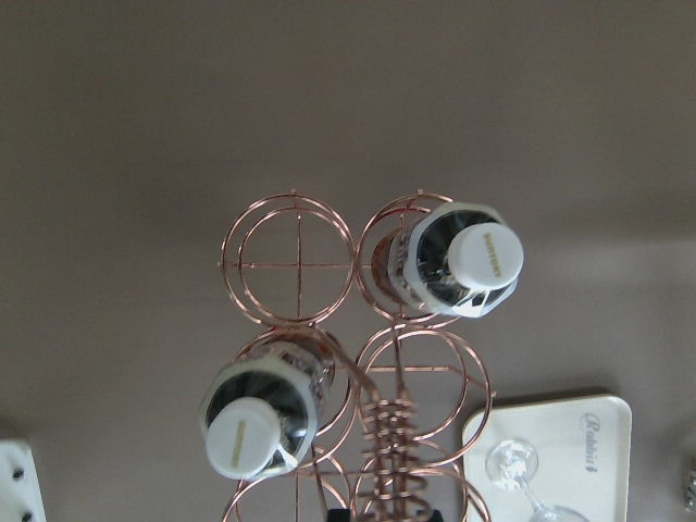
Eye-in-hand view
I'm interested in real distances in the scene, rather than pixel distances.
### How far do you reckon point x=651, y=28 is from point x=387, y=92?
~0.288 m

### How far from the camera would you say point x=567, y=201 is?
~0.578 m

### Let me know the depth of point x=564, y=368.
~0.635 m

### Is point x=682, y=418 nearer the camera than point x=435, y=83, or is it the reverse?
point x=435, y=83

